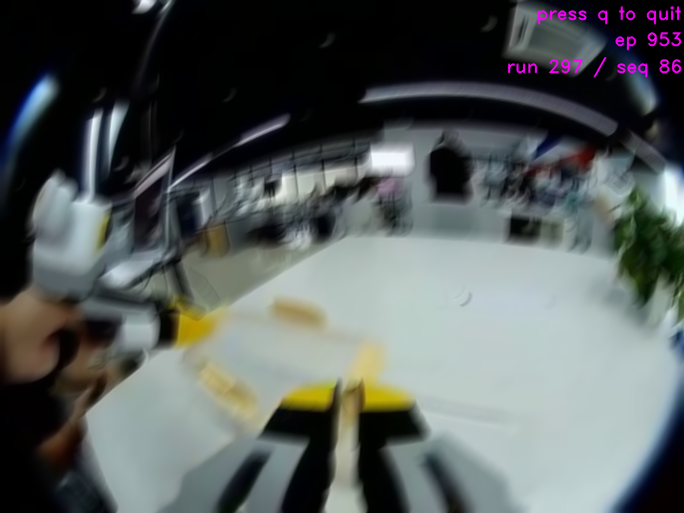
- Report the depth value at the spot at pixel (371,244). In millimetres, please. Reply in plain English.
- It's roughly 876 millimetres from the lens.
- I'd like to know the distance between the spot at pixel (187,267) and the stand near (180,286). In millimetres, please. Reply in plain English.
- Just about 3688 millimetres.
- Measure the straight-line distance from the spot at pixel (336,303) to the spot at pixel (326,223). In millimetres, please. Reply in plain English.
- Close to 3547 millimetres.
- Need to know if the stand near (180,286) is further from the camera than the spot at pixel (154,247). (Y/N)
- Y.
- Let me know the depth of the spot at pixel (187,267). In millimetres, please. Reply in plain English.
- Approximately 3407 millimetres.
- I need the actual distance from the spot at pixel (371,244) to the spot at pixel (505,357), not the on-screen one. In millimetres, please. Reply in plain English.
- Somewhere around 690 millimetres.
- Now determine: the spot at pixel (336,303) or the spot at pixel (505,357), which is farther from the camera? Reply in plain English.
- I'd go with the spot at pixel (336,303).
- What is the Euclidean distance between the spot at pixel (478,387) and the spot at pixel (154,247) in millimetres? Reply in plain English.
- Roughly 668 millimetres in a straight line.
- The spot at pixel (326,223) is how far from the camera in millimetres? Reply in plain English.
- I'd estimate 3860 millimetres.
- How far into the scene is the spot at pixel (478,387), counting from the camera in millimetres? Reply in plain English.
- About 204 millimetres from the camera.
